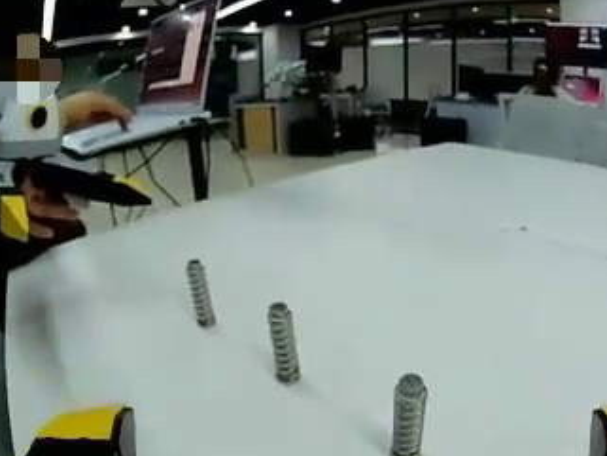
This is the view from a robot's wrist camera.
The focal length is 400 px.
Prompt: Relative to the camera, is the spot at <335, 424> nearer than the spot at <424, 307>? Write 1 for yes and 0 for no.
Response: 1

Prompt: Relative to the camera, is the spot at <273, 402> nearer than the spot at <292, 72>? Write 1 for yes and 0 for no.
Response: 1

Prompt: Relative to the camera, is the spot at <371, 407> nearer than the spot at <596, 19>? Write 1 for yes and 0 for no.
Response: 1

Prompt: How far does the camera sit from the spot at <581, 258>?
Response: 38.6 cm

